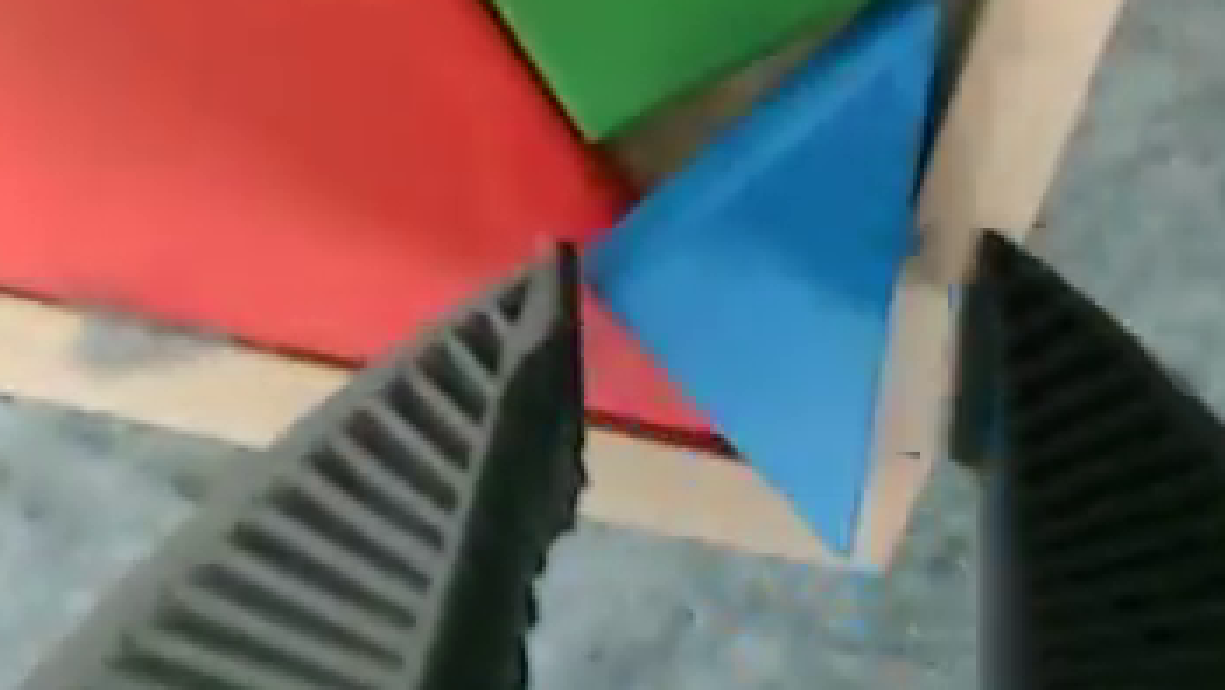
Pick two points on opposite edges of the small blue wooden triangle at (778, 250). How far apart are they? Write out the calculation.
True span ≈ 2.3 cm
Opposite edges: (620, 221), (902, 273)
Span in pixels = √((902 − 620)² + (273 − 221)²) = 287 px
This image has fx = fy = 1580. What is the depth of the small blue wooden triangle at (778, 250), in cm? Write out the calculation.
Distance = focal length × true span / span in pixels = 1580 × 2.3 / 287 = 12.7 cm
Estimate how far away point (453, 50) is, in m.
0.117
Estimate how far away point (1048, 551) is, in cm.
9.4
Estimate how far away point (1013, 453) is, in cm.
10.3
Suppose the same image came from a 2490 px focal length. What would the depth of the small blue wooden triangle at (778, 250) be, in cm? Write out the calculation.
Distance = focal length × true span / span in pixels = 2490 × 2.3 / 287 = 20.0 cm
